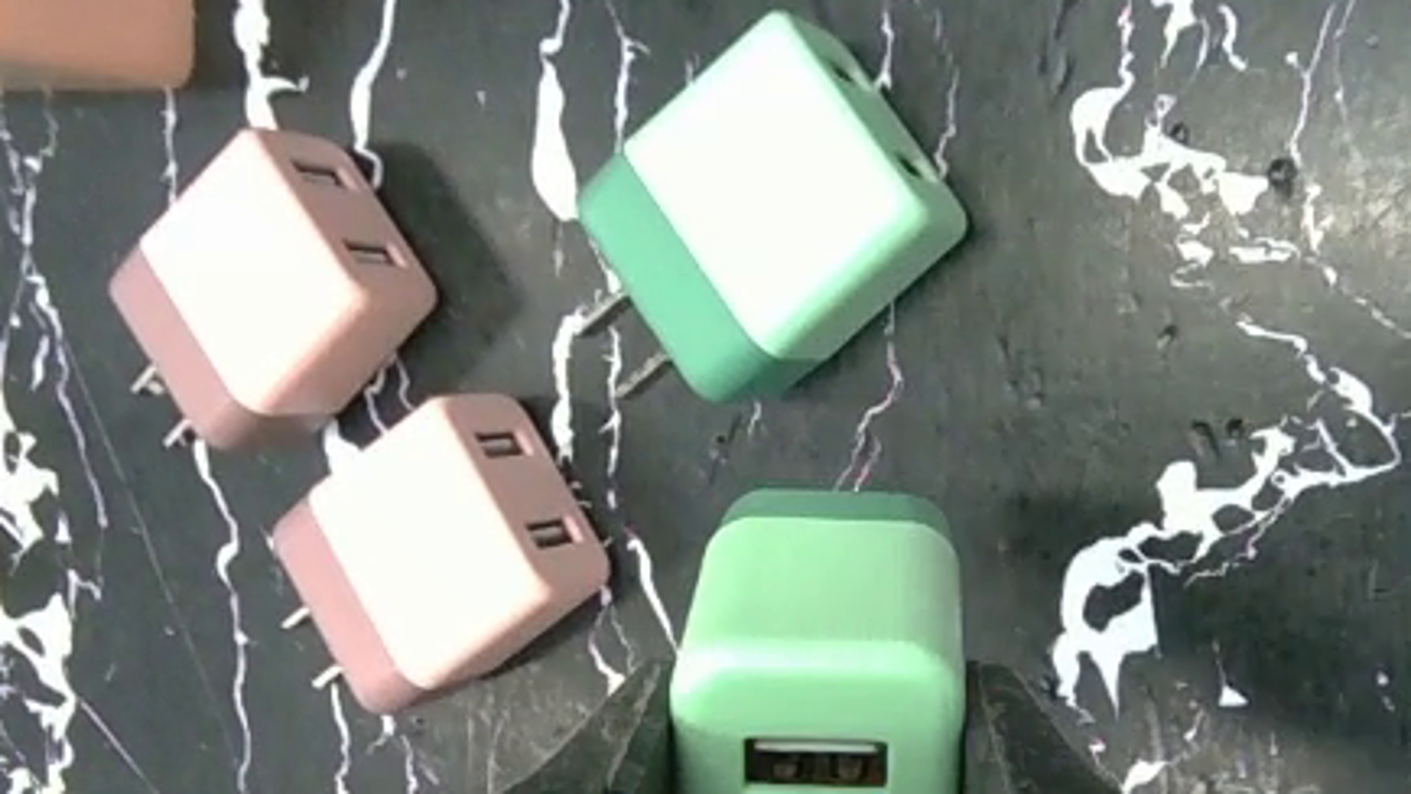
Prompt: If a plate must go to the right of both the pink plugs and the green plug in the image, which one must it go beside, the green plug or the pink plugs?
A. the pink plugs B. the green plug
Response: B

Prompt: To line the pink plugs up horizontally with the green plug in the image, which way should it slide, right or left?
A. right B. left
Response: A

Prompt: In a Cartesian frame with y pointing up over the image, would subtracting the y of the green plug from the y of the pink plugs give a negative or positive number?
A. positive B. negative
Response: A

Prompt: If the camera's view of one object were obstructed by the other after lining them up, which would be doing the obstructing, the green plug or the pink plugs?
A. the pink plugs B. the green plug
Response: B

